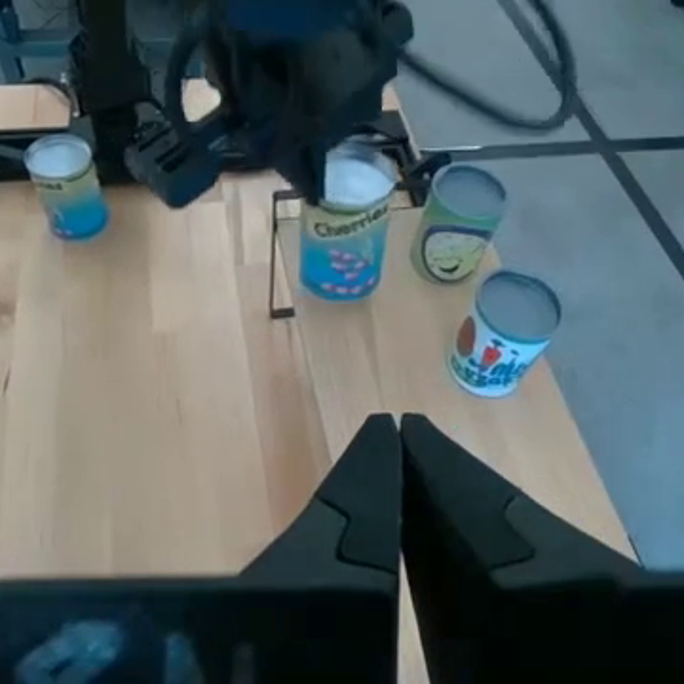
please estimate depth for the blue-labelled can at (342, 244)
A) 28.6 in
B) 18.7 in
B
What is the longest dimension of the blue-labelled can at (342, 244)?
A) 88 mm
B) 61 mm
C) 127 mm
C
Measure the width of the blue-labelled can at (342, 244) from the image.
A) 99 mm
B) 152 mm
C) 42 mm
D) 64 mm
D
